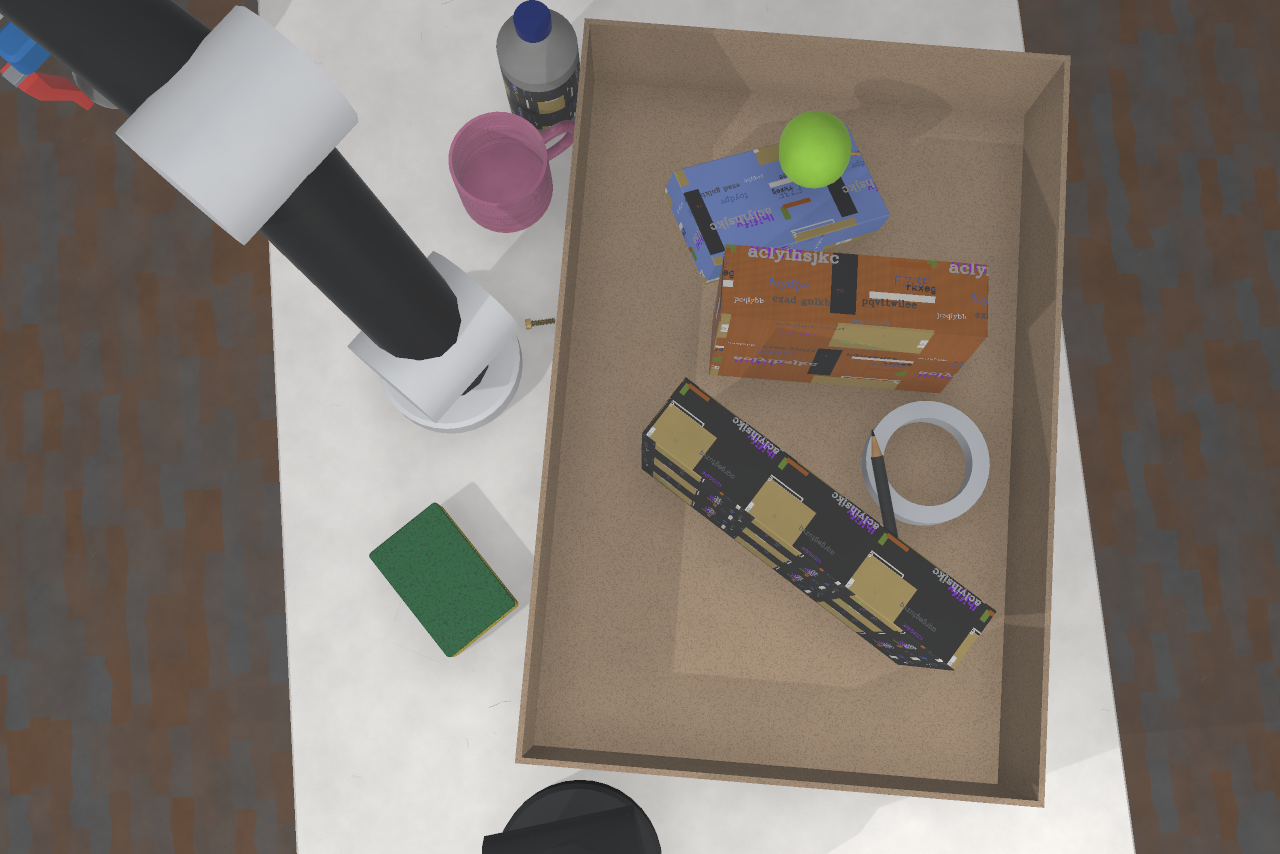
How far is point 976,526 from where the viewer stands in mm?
1163

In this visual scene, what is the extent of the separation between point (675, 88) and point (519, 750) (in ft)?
1.974

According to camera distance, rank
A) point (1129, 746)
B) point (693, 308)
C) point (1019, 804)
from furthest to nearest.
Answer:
1. point (1129, 746)
2. point (693, 308)
3. point (1019, 804)

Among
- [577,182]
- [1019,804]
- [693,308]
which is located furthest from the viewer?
[693,308]

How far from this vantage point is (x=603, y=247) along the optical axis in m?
1.201

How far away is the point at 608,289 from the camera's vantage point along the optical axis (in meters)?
1.195

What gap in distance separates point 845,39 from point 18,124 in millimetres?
1327

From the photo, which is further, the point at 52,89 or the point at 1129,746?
the point at 1129,746

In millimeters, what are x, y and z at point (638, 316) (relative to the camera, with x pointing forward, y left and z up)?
(1191, 1, 98)

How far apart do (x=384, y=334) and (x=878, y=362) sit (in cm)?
40.0

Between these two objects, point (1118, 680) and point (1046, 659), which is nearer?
point (1046, 659)

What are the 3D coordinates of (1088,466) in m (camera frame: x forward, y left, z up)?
(1.836, -0.611, -0.054)

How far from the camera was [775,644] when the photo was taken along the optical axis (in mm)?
1147

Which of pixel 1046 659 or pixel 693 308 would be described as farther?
pixel 693 308

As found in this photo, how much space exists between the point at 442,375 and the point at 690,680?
337mm

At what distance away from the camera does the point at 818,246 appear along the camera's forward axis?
1163 millimetres

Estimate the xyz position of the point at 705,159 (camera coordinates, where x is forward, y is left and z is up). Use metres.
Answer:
(1.213, -0.059, 0.241)

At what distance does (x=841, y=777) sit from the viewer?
1073 millimetres

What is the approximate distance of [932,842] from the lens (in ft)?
3.691

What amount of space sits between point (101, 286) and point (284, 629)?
545mm

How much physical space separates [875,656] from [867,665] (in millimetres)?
10

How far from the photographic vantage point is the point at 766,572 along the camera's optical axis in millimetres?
1157

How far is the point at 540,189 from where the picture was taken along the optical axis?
1.148 m
